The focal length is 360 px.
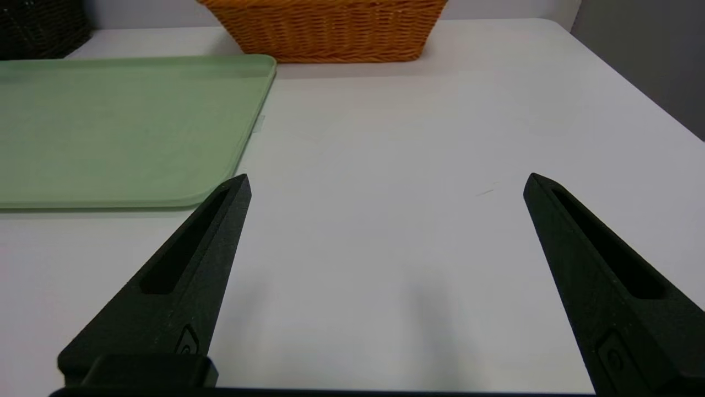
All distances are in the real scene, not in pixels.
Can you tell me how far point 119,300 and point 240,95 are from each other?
0.352 meters

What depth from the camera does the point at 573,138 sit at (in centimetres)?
31.6

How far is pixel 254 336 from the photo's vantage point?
0.192m

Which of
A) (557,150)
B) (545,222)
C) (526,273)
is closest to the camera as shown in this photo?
(545,222)

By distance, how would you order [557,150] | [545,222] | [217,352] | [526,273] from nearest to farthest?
[545,222]
[217,352]
[526,273]
[557,150]

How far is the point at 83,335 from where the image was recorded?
63mm

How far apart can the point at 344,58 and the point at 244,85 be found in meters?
0.127

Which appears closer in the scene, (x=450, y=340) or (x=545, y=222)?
(x=545, y=222)

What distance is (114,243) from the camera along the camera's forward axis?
241mm

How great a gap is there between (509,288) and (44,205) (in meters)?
0.332

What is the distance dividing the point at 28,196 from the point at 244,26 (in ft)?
0.875

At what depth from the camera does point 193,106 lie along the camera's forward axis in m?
0.373

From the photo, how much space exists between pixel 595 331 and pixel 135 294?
10.0 centimetres

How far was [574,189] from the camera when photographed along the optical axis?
26.8cm

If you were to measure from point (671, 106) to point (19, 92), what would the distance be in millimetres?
991

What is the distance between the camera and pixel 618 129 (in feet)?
1.065

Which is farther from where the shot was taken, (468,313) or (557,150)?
(557,150)

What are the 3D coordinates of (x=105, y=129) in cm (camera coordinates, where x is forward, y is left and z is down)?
(34.3, 24.2, -6.9)

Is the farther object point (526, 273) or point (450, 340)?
point (526, 273)

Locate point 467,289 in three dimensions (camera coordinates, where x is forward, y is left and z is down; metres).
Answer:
(0.210, -0.066, 0.052)

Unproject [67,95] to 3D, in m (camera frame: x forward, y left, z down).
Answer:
(0.397, 0.323, -0.118)

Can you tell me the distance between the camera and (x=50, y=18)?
1.512ft

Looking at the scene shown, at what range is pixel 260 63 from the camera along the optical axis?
437mm
